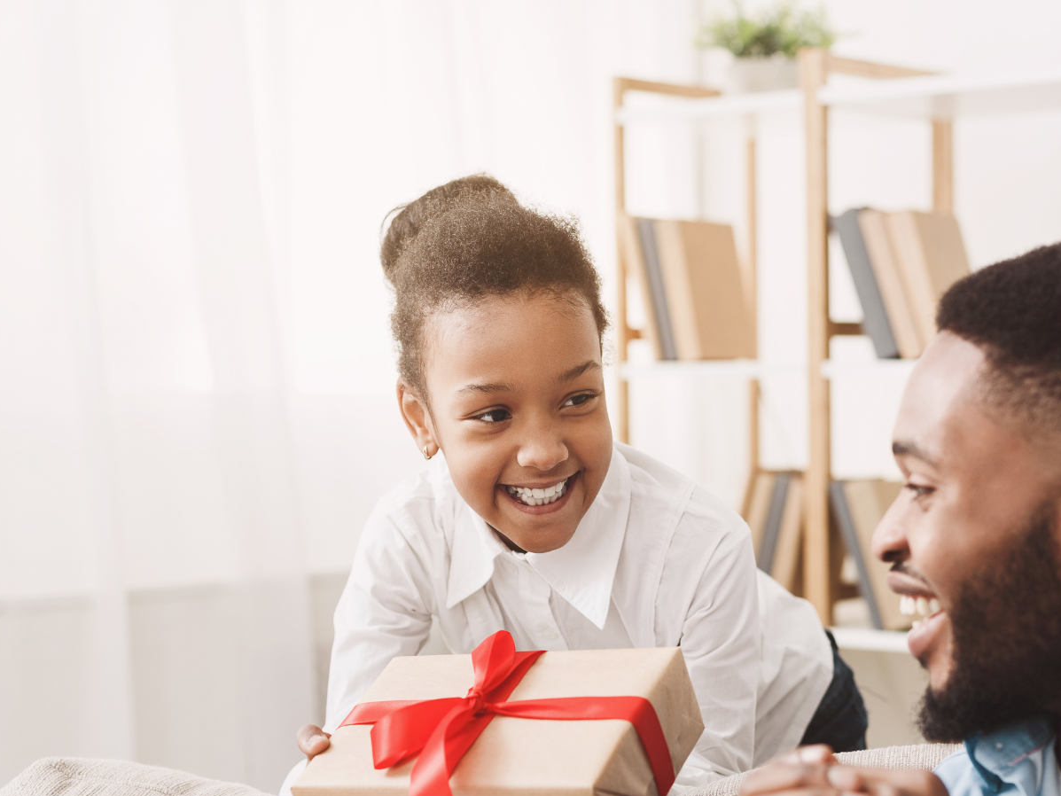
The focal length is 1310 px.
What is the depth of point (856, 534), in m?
2.494
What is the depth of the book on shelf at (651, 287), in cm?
264.8
